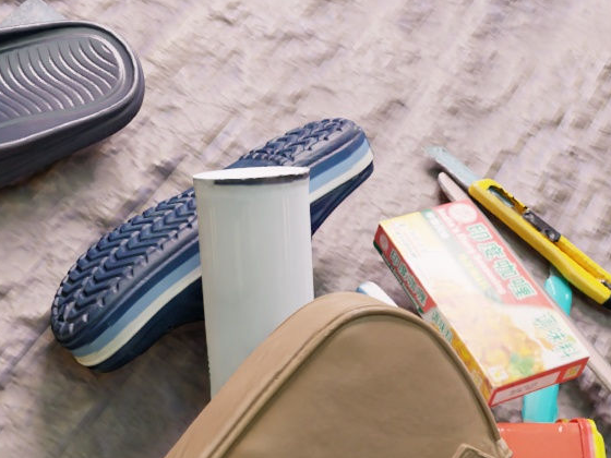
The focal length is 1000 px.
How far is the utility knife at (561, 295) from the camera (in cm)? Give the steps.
Opposite edges: (556, 269), (536, 422)
Real size across the line of sight ≈ 11.6 cm
Apparent size = √((556 − 536)² + (422 − 269)²) = 154 px
Distance = focal length × real size / apparent size = 1000 × 11.6 / 154 = 75.3 cm
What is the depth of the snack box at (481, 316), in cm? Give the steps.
Opposite edges: (414, 211), (548, 386)
Real size across the line of sight ≈ 15.1 cm
Apparent size = √((548 − 414)² + (386 − 211)²) = 220 px
Distance = focal length × real size / apparent size = 1000 × 15.1 / 220 = 68.6 cm
